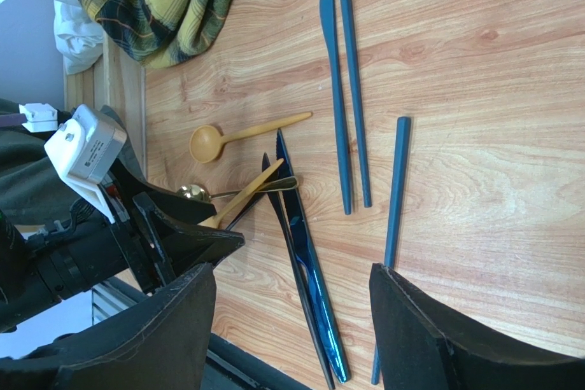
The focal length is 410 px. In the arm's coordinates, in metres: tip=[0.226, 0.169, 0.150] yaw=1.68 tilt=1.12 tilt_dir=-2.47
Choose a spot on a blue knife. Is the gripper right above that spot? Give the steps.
Blue knife: pixel (295, 214)
Going straight down, the gripper lands at: (468, 250)
Gap right in the picture ≈ -0.147 m
Gap up in the picture ≈ 0.023 m
Picture right, in the arm's axes = (cos(yaw), sin(yaw)) = (cos(1.68), sin(1.68)) = (-0.109, 0.994)
Picture up, in the arm's axes = (-sin(yaw), cos(yaw)) = (-0.994, -0.109)
Move = gap right × picture right + gap up × picture up = -0.147 × (-0.109, 0.994) + 0.023 × (-0.994, -0.109) = (-0.007, -0.149) m
Target = tip + move = (0.226, 0.169) + (-0.007, -0.149) = (0.219, 0.020) m
Length of the move = √((-0.007)² + (-0.149)²) = 0.149 m
Lined up (within 0.02 m)? 0.149 ≥ 0.02, so no
